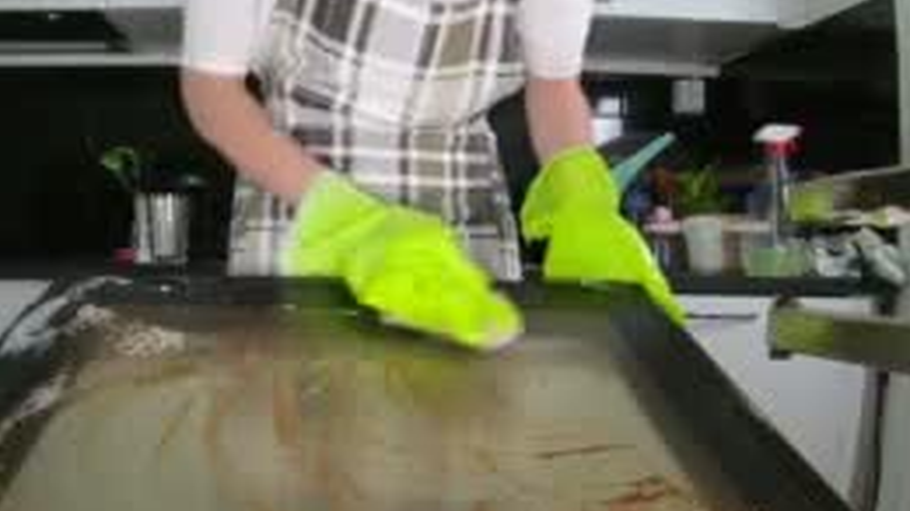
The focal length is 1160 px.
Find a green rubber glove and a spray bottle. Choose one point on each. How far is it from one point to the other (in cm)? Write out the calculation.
Green rubber glove: pixel (400, 264), depth ~ 94.9 cm
Spray bottle: pixel (778, 201), depth ~ 188.9 cm
Difference across the image ~ 68.2 cm
Depth difference = 188.9 - 94.9 = 94.0 cm
Straight-line distance = sqrt(difference across the image**2 + depth difference**2) = sqrt(68.2**2 + 94.0**2) = 116.1 cm
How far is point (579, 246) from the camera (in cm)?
123.3
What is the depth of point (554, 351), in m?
0.778
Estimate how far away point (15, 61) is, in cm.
226.8
